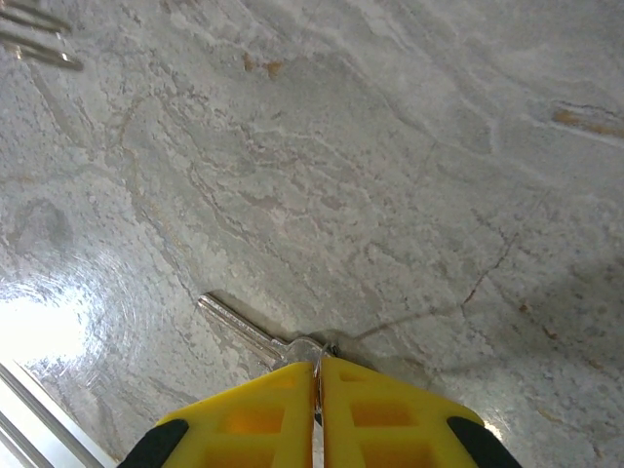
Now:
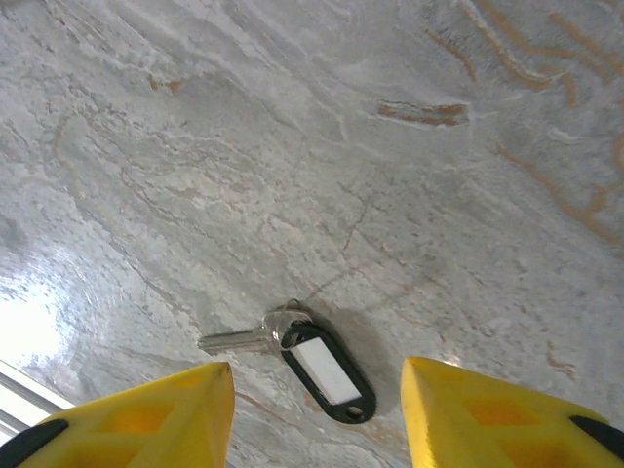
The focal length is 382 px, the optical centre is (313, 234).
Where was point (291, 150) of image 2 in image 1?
[413, 160]
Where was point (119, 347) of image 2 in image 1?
[149, 378]
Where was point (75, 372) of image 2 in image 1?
[94, 397]
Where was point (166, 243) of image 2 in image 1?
[227, 260]
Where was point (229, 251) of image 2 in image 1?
[305, 281]
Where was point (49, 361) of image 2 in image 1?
[69, 378]
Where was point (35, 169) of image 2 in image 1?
[96, 156]
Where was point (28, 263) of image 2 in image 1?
[68, 263]
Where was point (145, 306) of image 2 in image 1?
[188, 334]
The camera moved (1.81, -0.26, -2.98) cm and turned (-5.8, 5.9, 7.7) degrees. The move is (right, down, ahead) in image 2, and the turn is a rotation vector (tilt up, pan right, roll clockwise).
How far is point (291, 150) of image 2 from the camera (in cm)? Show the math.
In image 1: (413, 160)
Lens distortion: small
With the camera's turn undone = (413, 160) rotated by (5.8, -5.9, -7.7) degrees = (361, 111)
Parallax in x = 361 - 291 = 70 px
Pixels from centre = 361 - 313 = 48 px
Depth = (focal length * move right - pixels from centre * move ahead) / parallax = (382 * 1.81 - 48 * (-2.98)) / 70 = (691.42 - (-143.04)) / 70 = 834.46 / 70 = 11.9 cm
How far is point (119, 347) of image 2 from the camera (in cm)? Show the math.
In image 1: (149, 378)
Lens distortion: small
With the camera's turn undone = (149, 378) rotated by (5.8, -5.9, -7.7) degrees = (126, 364)
Parallax in y = 364 - 347 = 17 px
Pixels from centre = 364 - 234 = 130 px
Depth = (focal length * move down - pixels from centre * move ahead) / parallax = (382 * (-0.26) - 130 * (-2.98)) / 17 = (-99.32 - (-387.4)) / 17 = 288.08 / 17 = 16.9 cm
